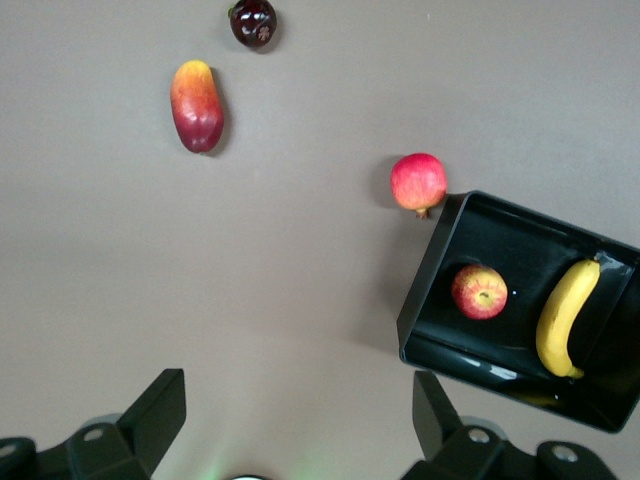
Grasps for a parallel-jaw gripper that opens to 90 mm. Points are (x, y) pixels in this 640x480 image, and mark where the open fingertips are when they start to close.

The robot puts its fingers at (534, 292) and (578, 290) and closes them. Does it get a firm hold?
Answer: No

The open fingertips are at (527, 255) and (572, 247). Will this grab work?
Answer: No

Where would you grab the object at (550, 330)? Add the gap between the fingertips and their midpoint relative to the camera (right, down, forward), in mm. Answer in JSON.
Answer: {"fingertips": [[520, 334], [573, 327]], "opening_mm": 79, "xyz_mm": [341, 132, 585]}

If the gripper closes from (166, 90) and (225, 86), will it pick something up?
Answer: Yes

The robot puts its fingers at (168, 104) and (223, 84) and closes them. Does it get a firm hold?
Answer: Yes

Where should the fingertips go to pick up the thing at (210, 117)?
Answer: [[169, 114], [230, 103]]

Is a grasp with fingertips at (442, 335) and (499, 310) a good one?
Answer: No

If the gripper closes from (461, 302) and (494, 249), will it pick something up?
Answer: No

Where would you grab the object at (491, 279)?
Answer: [[452, 311], [498, 266]]

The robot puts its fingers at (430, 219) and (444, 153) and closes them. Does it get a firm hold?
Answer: No

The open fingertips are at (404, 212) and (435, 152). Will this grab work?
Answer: Yes

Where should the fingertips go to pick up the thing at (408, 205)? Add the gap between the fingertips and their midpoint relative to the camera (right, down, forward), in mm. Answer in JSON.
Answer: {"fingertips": [[409, 214], [424, 149]], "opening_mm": 90, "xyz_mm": [127, -84, 525]}

